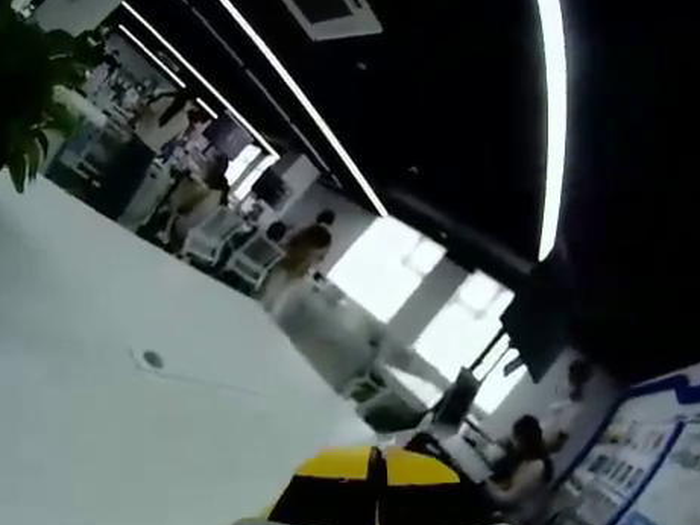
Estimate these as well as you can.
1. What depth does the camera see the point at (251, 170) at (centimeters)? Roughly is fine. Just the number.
602
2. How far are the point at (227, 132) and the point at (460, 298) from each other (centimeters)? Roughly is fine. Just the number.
404
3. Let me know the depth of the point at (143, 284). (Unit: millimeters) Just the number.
654
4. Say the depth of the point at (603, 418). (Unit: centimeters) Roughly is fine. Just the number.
296
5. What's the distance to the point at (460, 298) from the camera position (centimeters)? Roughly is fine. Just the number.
486
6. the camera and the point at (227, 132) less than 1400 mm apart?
No
